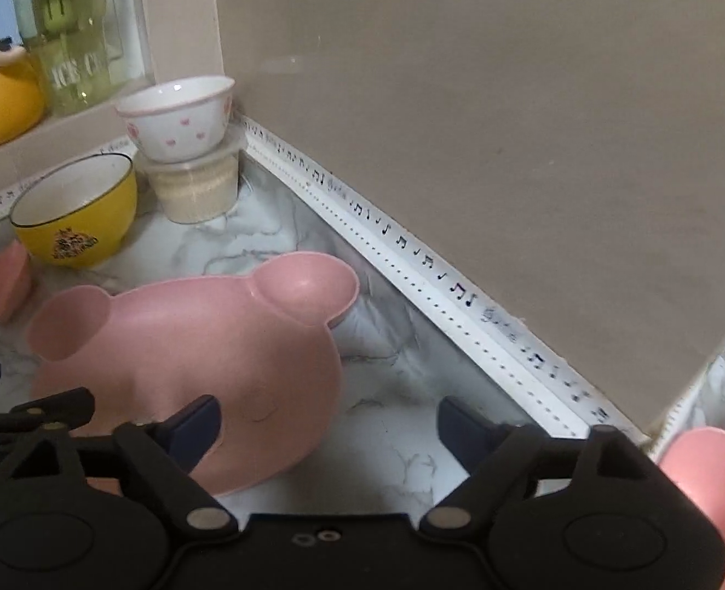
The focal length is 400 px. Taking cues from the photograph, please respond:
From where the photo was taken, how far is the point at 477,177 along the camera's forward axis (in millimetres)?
175

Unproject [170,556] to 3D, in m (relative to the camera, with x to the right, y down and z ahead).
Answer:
(-0.026, 0.036, 0.044)

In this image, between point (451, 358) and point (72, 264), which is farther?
point (72, 264)

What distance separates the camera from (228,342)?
25.5 centimetres

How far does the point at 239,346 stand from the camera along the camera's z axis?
0.253 metres

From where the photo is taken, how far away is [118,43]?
347 millimetres

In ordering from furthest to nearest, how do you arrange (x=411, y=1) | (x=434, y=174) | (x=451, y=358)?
(x=451, y=358)
(x=434, y=174)
(x=411, y=1)

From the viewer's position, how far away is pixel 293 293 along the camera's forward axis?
271 mm

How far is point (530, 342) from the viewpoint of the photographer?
0.185m

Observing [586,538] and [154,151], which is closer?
[586,538]

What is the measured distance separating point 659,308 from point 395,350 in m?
0.171

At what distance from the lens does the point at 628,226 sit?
4.71 inches

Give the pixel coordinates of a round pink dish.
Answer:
(723, 509)

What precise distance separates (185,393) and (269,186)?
0.203 metres

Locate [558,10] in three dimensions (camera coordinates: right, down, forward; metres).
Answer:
(0.069, -0.097, 0.102)

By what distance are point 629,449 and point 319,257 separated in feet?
0.771

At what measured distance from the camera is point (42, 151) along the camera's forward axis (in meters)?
0.312

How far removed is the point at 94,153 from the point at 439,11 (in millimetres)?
383
